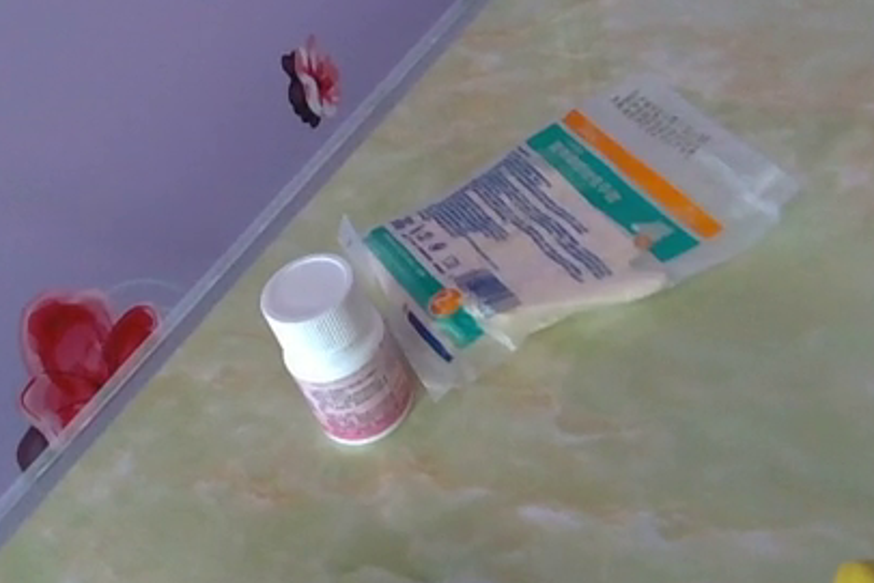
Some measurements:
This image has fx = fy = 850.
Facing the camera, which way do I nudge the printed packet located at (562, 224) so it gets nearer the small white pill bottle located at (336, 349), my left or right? Right
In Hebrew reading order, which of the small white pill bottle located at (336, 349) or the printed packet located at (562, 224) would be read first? The printed packet
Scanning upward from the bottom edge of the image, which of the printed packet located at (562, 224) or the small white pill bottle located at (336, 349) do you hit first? The small white pill bottle
